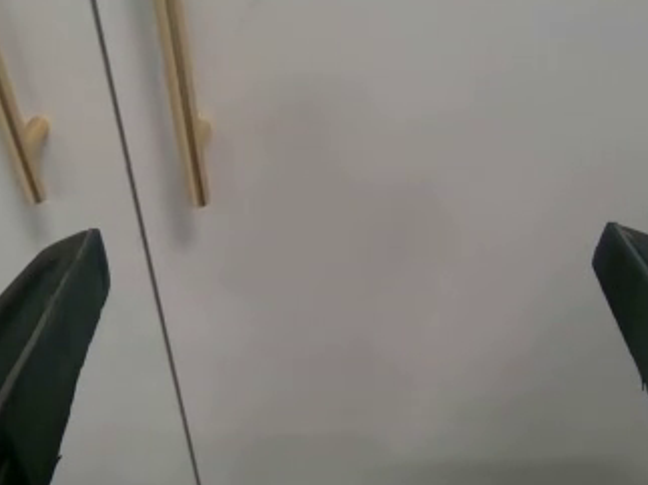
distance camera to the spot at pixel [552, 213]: 334 millimeters.
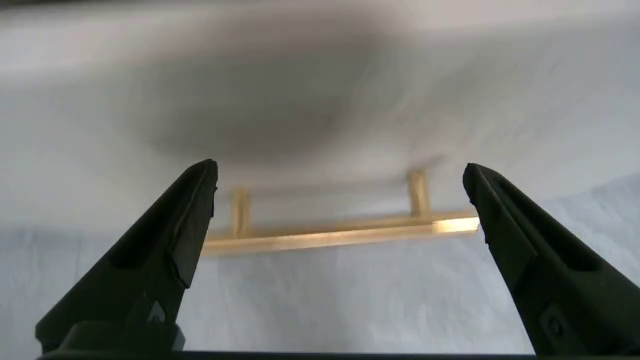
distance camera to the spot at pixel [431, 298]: 611 millimeters.
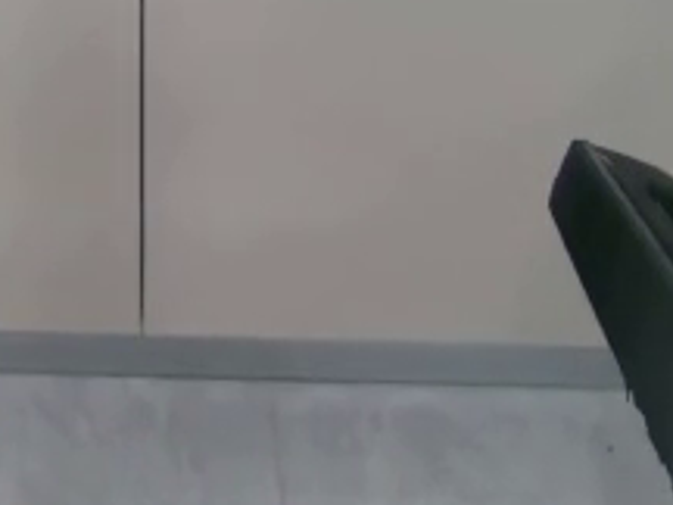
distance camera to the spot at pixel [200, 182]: 793 millimeters.
